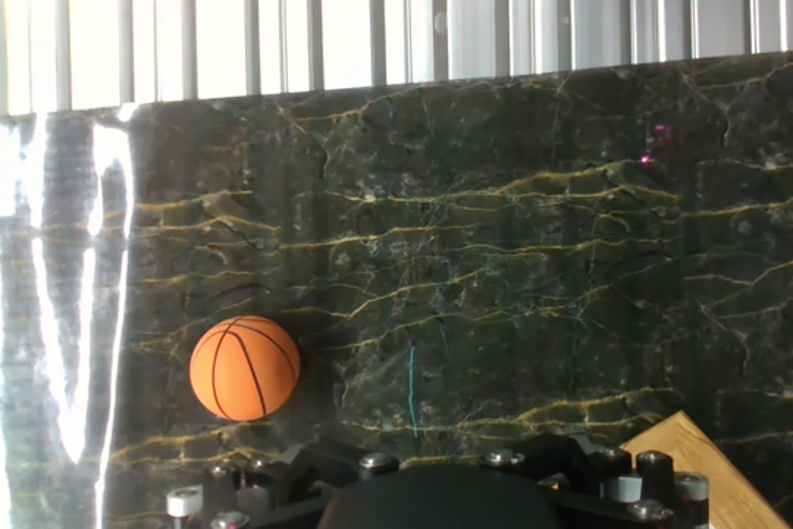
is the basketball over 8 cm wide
no
